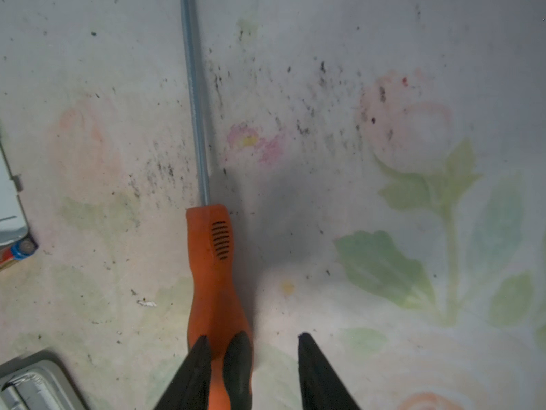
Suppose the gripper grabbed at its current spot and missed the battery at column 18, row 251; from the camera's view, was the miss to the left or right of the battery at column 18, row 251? right
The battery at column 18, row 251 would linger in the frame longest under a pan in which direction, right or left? left
